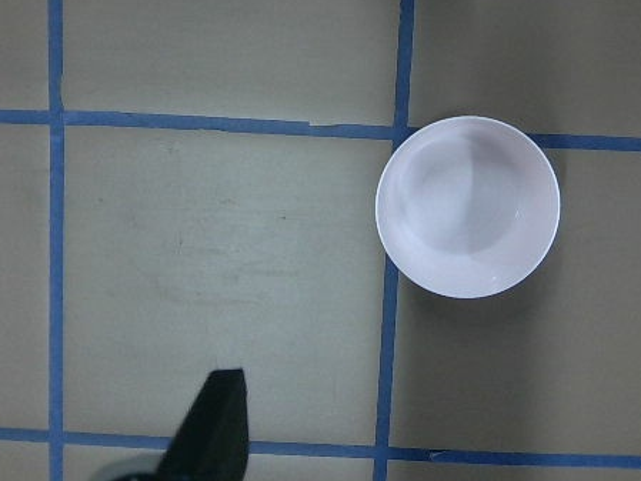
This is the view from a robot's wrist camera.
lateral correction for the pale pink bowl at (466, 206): right
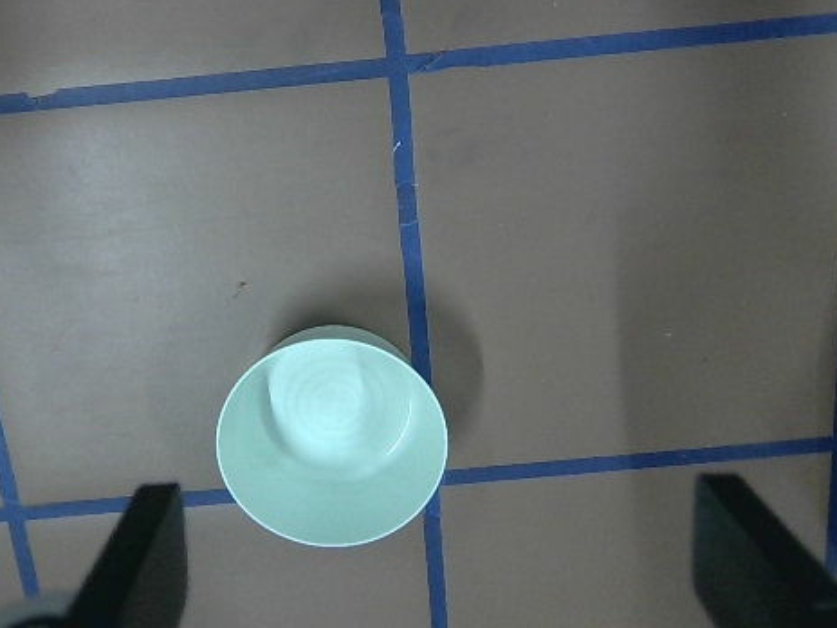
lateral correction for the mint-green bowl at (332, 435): left
